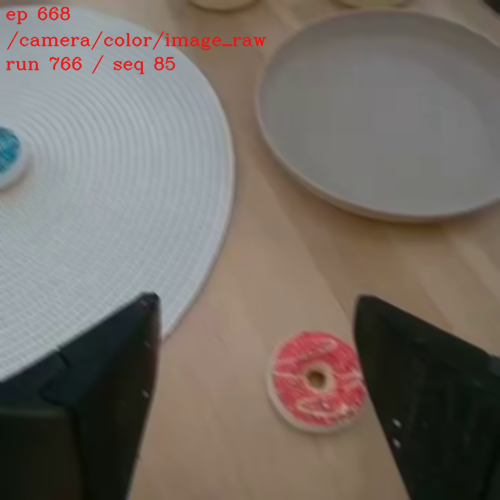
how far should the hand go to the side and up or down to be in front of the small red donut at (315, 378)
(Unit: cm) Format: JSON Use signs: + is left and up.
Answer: {"left_cm": -3.7, "up_cm": -8.3}
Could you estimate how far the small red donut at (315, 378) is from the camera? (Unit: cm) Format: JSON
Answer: {"result_cm": 22.3}
